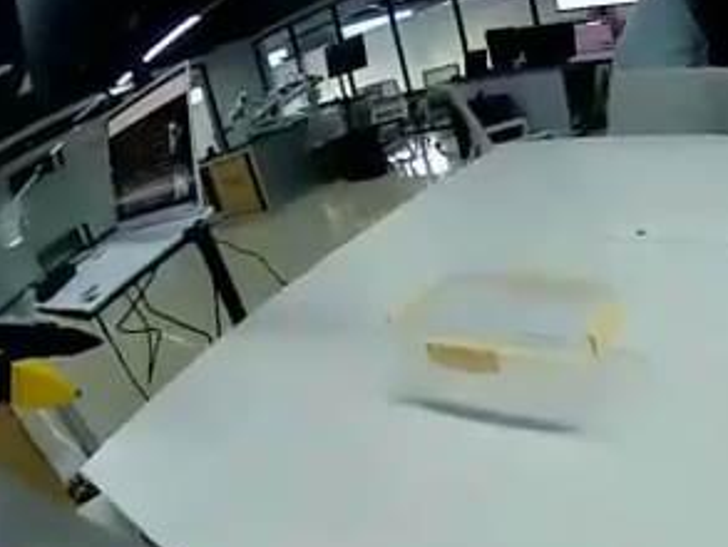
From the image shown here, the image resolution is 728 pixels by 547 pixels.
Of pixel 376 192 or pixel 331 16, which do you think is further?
pixel 331 16

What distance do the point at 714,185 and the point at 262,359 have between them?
2.348ft

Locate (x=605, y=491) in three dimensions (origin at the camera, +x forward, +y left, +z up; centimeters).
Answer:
(28.6, -14.9, -13.8)

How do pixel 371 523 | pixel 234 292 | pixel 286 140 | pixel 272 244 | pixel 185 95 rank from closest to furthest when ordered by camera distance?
pixel 371 523 < pixel 185 95 < pixel 234 292 < pixel 272 244 < pixel 286 140

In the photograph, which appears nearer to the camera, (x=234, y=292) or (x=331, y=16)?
(x=234, y=292)

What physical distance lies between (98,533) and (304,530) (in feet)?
0.658

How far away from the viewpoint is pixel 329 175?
219.60 inches

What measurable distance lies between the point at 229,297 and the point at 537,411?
78.8 cm

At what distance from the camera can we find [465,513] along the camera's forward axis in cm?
31.7

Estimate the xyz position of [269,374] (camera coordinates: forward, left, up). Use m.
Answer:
(0.593, 0.111, -0.111)

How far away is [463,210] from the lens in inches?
35.60

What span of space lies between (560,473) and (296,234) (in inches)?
152.41

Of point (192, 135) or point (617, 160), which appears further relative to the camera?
point (617, 160)

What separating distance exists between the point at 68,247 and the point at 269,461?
19.853ft

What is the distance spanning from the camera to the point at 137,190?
0.930m

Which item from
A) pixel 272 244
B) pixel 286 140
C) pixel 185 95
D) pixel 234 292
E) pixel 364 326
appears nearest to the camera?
pixel 364 326

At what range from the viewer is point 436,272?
27.19 inches

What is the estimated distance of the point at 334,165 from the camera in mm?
5572

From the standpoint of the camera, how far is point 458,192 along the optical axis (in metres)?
1.010

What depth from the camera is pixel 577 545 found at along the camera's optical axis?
259 mm

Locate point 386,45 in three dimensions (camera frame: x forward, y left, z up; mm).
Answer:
(5508, -116, 2538)

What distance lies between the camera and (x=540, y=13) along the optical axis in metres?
4.628

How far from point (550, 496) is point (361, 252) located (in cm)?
60.2
